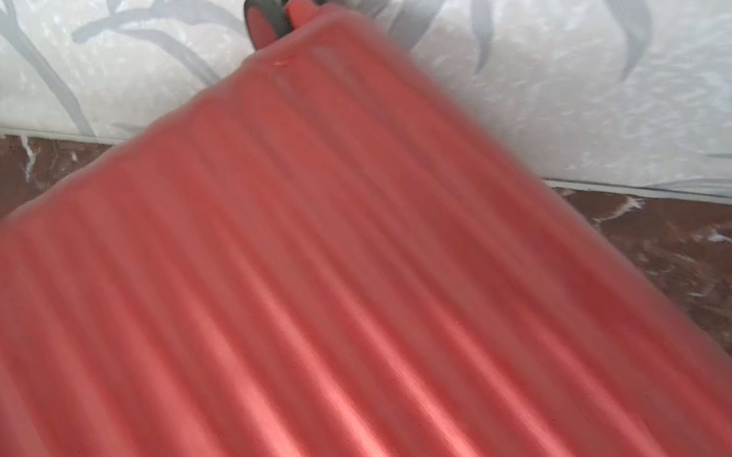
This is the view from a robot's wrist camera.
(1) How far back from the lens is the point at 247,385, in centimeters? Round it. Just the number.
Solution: 20
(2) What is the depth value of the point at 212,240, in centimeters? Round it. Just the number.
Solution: 23
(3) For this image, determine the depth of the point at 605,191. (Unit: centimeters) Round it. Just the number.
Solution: 53
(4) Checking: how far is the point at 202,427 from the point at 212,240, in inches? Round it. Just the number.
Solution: 3
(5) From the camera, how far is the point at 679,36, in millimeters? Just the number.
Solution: 395
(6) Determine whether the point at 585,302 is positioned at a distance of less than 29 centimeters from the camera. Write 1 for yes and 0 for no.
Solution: 1
